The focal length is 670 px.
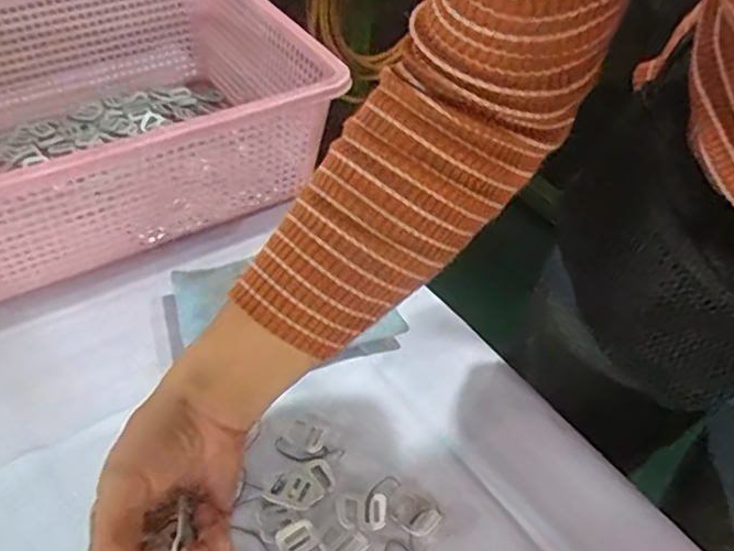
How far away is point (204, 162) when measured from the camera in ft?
1.817

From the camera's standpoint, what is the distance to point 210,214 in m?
0.605

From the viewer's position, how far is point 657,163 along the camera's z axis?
40.0cm

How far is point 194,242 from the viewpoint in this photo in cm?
60.0

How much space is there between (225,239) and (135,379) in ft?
0.541

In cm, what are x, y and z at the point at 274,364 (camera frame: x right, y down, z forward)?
(-4.8, 4.6, 34.4)

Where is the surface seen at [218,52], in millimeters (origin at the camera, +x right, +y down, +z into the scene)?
(-169, -250, 778)

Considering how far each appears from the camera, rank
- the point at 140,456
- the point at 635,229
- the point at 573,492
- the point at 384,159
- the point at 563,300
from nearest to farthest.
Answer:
the point at 140,456 → the point at 384,159 → the point at 635,229 → the point at 573,492 → the point at 563,300

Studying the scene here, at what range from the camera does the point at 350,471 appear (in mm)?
446

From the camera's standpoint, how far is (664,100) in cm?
40.1

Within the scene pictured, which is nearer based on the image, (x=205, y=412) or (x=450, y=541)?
(x=205, y=412)

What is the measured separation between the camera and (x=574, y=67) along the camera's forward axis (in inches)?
12.25

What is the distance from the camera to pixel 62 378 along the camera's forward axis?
1.604ft

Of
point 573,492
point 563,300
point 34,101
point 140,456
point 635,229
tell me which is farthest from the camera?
point 34,101

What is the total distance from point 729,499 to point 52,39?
737mm

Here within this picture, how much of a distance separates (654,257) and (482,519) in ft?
0.640

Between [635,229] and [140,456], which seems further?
[635,229]

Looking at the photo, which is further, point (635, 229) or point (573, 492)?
point (573, 492)

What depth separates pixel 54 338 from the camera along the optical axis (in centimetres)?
51.1

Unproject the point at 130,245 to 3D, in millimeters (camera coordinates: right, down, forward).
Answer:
(-203, -25, 572)

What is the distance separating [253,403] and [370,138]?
0.494 ft

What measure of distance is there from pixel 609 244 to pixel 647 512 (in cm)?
18.6

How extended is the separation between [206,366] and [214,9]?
0.566 m
